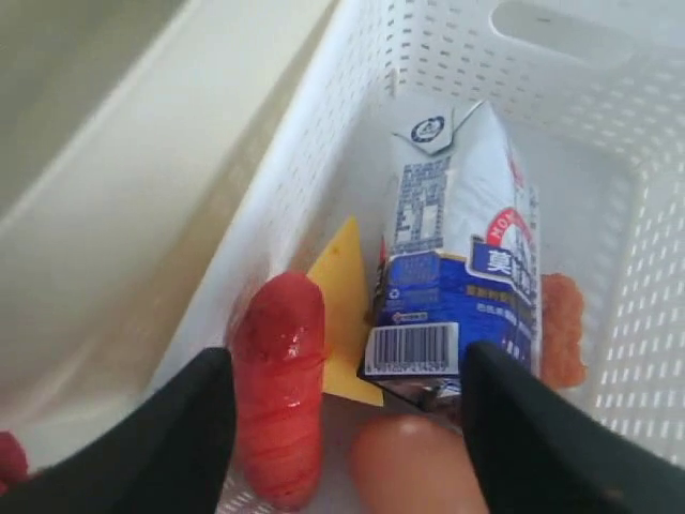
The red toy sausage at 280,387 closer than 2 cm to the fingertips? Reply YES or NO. NO
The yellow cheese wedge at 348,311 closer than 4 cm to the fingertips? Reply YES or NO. NO
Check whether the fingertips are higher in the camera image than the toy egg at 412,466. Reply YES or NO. YES
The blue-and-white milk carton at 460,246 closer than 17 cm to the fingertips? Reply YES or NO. YES
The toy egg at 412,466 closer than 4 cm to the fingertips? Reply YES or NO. NO
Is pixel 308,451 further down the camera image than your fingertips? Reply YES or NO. YES
